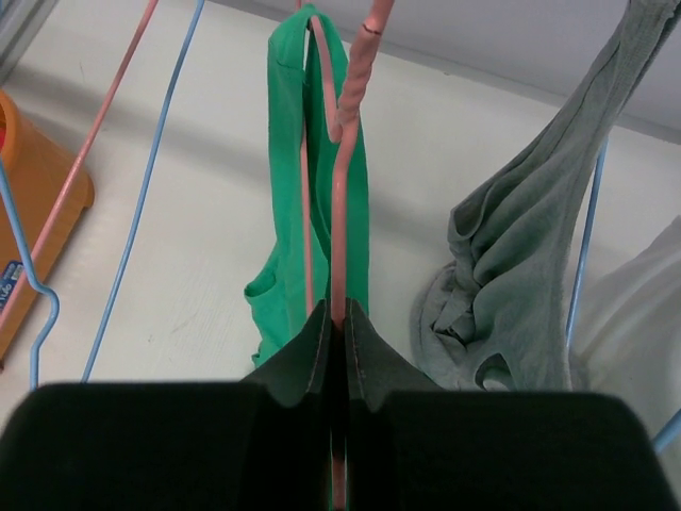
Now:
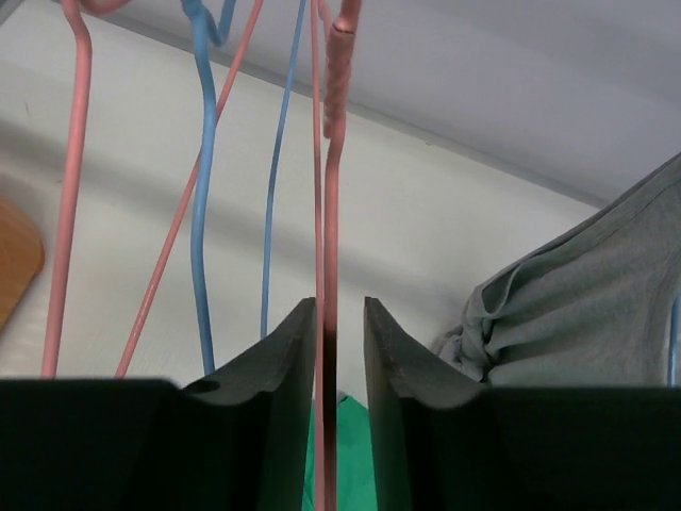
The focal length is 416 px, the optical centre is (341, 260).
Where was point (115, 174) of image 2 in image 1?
[149, 121]
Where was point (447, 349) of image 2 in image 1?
[440, 280]
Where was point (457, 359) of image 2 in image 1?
[449, 289]
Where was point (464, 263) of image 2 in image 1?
hidden
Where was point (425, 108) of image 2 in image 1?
[439, 34]
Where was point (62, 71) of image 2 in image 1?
[107, 32]
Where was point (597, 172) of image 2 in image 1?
[641, 91]
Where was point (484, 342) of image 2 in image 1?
[473, 270]
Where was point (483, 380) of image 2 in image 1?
[472, 309]
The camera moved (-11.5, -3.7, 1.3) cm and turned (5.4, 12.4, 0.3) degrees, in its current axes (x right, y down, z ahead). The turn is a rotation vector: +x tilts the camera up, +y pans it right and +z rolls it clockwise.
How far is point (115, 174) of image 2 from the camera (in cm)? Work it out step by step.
Match in image 1: (149, 121)
Lens distortion: small
Corrected for the turn = (149, 121) rotated by (-5.4, -12.4, -0.3) degrees = (33, 149)
Disparity in x = 33 - 115 = -82 px
Pixels from centre = 33 - 341 = -308 px
Depth = (focal length * move right - pixels from centre * move ahead) / disparity = (416 * (-11.5) - (-308) * 1.3) / (-82) = (-4784 - (-400.4)) / (-82) = -4383.6 / (-82) = 53.5 cm
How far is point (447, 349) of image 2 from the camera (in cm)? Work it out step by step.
Match in image 1: (440, 280)
Lens distortion: small
Corrected for the turn = (440, 280) rotated by (-5.4, -12.4, -0.3) degrees = (349, 318)
Disparity in x = 349 - 447 = -98 px
Pixels from centre = 349 - 341 = 8 px
Depth = (focal length * move right - pixels from centre * move ahead) / disparity = (416 * (-11.5) - 8 * 1.3) / (-98) = (-4784 - 10.4) / (-98) = -4794.4 / (-98) = 48.9 cm
